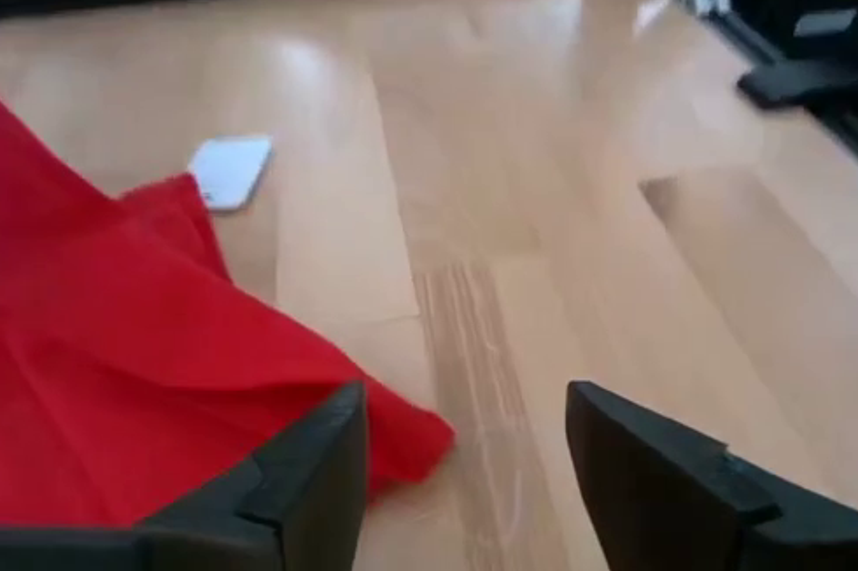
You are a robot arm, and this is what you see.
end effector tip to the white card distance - 193 mm
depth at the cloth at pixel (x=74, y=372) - 170 mm
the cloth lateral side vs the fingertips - Left
